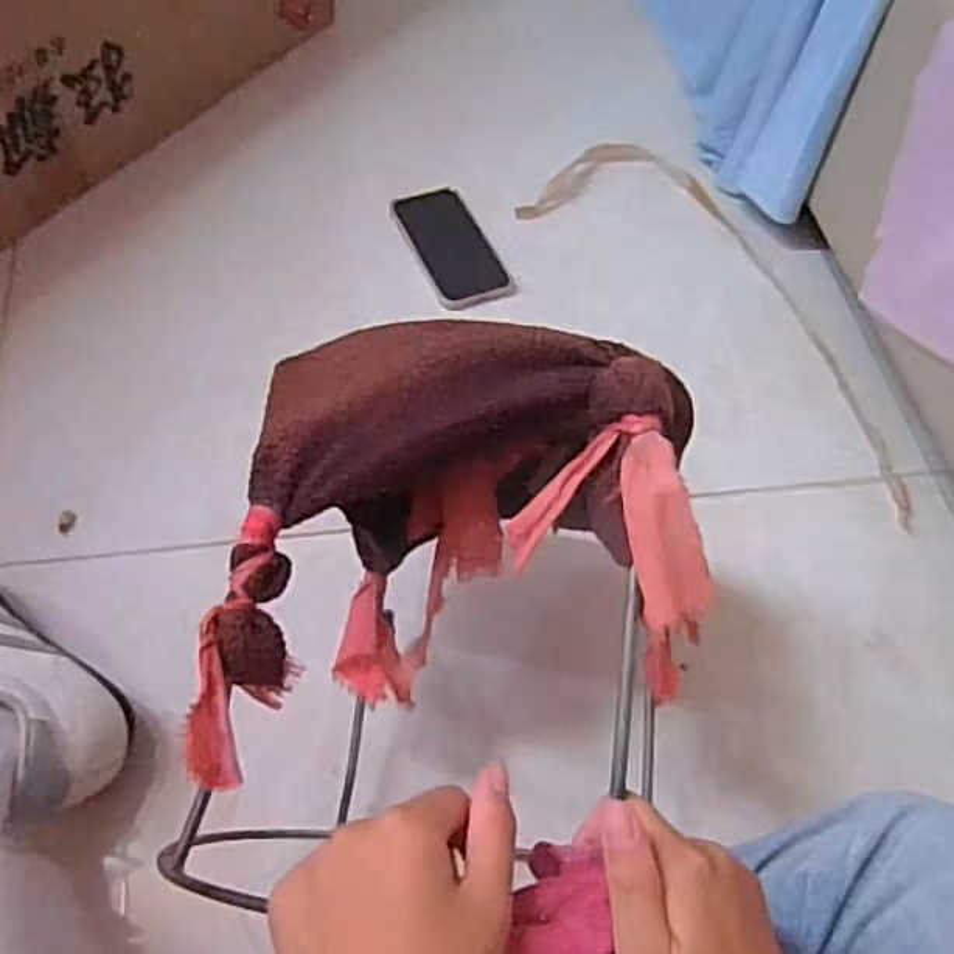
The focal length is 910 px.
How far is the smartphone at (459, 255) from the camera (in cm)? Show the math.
Edge pixels: (422, 193), (483, 302)
True size across the view ≈ 12.4 cm
Size in the image = √((483 - 422)² + (302 - 193)²) = 125 px
Depth = focal length · true size / size in the image = 910 · 12.4 / 125 = 90.3 cm
